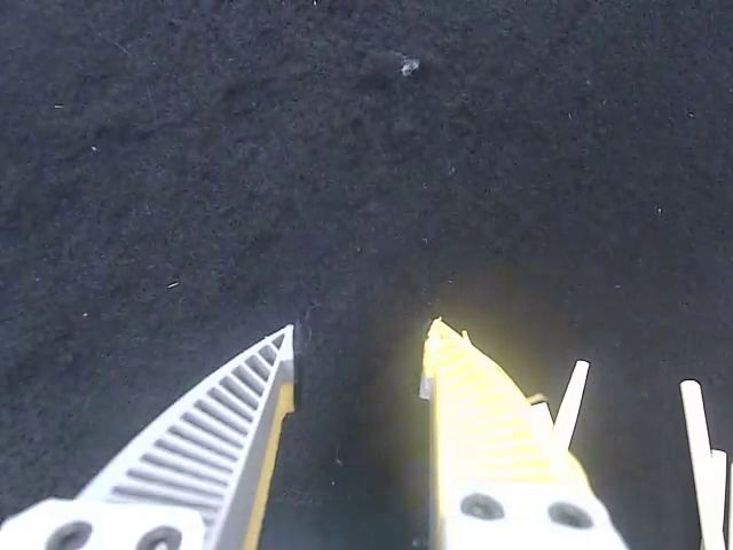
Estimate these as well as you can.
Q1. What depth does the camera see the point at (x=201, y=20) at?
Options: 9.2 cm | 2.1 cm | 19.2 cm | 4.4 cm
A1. 19.2 cm

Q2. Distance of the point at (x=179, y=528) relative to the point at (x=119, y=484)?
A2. 1.7 cm

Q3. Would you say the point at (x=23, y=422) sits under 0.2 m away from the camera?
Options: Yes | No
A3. Yes

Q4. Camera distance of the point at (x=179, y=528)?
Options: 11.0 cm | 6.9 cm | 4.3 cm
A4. 6.9 cm

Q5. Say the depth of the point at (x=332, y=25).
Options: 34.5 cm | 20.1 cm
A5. 20.1 cm

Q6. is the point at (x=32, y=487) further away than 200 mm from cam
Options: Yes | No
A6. No

